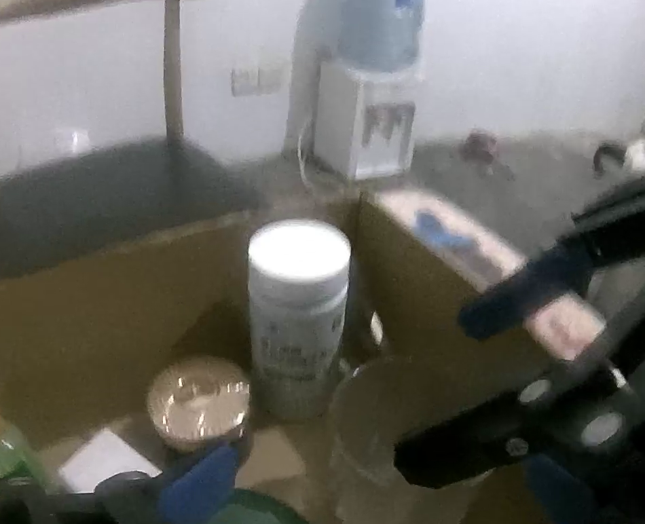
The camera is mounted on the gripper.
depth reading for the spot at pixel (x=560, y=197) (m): 1.82
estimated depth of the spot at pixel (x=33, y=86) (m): 1.31
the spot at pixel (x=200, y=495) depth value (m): 0.12
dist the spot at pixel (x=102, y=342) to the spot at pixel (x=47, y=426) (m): 0.07
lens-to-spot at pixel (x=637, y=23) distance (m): 2.20
